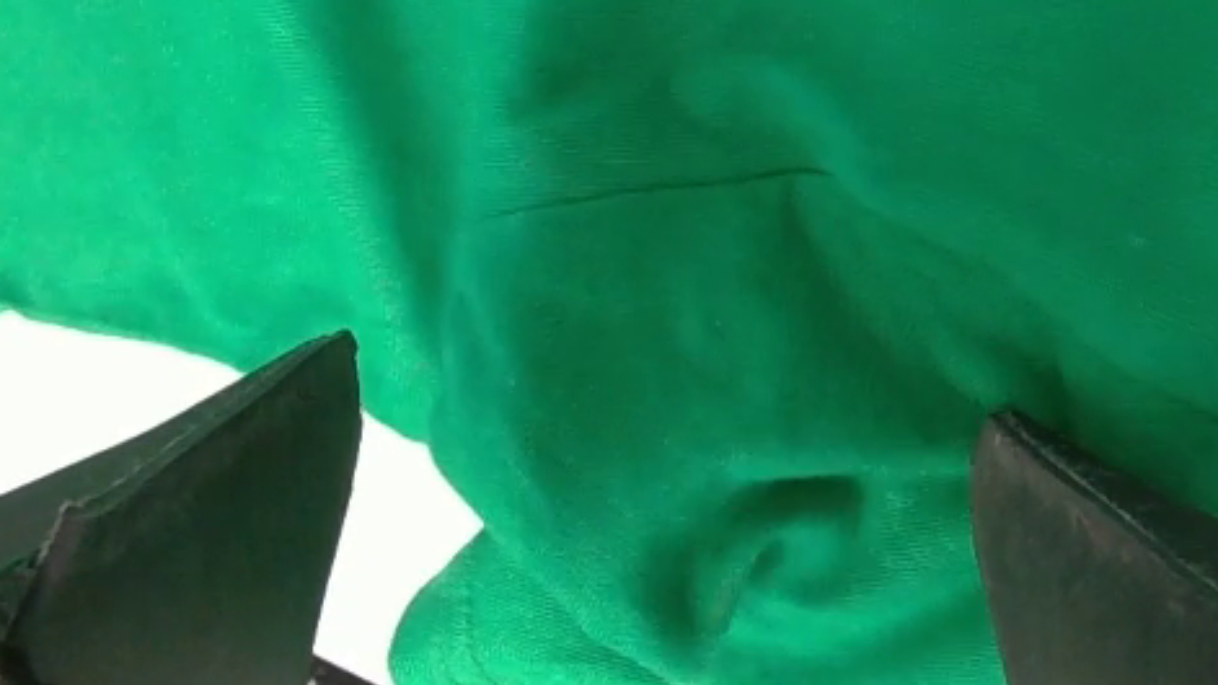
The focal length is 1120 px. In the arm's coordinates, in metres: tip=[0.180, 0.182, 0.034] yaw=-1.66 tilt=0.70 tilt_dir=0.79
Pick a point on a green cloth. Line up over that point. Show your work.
Green cloth: pixel (833, 65)
Spot straight below the gripper: (703, 389)
Gap right in the picture: about 0.013 m
Gap up in the picture: about 0.046 m
Picture right, in the arm's axes = (cos(yaw), sin(yaw)) = (cos(-1.66), sin(-1.66)) = (-0.089, -0.996)
Picture up, in the arm's axes = (-sin(yaw), cos(yaw)) = (0.996, -0.089)
Move = gap right * picture right + gap up * picture up = 0.013 * (-0.089, -0.996) + 0.046 * (0.996, -0.089) = (0.045, -0.017) m
Goal = tip + move = (0.180, 0.182) + (0.045, -0.017) = (0.225, 0.165) m
Distance to move = sqrt(0.045^2 + (-0.017)^2) = 0.048 m
Lined up already (within 0.02 m)? 0.048 >= 0.02, so no
